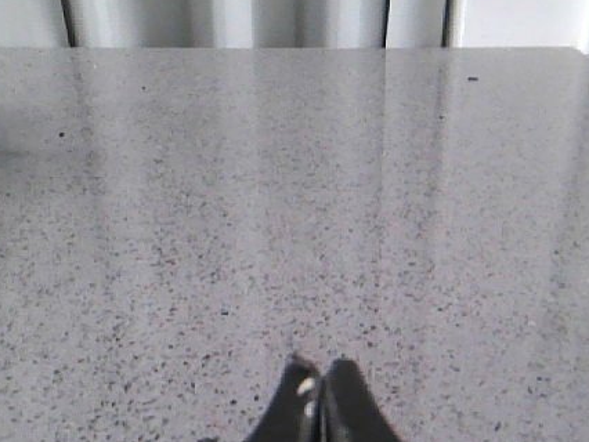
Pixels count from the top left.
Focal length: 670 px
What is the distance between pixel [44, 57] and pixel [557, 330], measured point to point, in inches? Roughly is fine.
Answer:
Somewhere around 20 inches.
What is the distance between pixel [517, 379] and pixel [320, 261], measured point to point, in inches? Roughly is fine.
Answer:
Somewhere around 4 inches.
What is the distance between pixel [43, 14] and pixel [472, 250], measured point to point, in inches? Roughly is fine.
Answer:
Somewhere around 19 inches.
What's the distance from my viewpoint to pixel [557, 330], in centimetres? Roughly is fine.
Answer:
Pixel [557, 330] sits about 25 centimetres away.
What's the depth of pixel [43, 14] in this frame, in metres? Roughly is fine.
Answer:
It's about 0.63 metres away.
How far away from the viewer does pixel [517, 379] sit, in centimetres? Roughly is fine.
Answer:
Somewhere near 23 centimetres.
